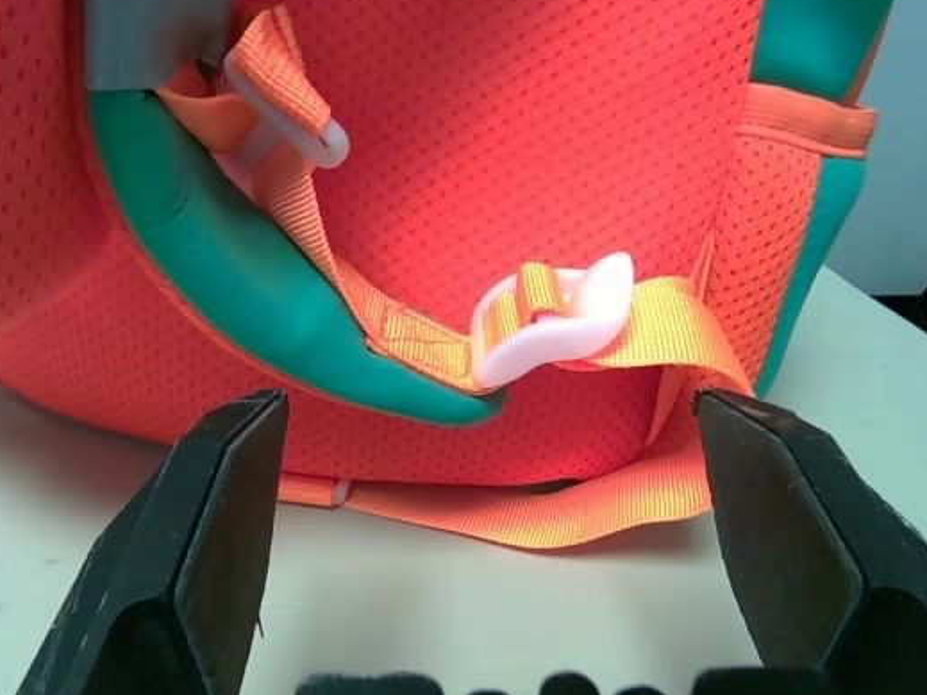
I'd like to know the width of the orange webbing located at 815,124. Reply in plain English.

From the image, the width of the orange webbing located at 815,124 is estimated at 11 mm.

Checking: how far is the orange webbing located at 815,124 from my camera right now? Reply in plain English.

From the viewpoint of this photo, the orange webbing located at 815,124 is 159 mm away.

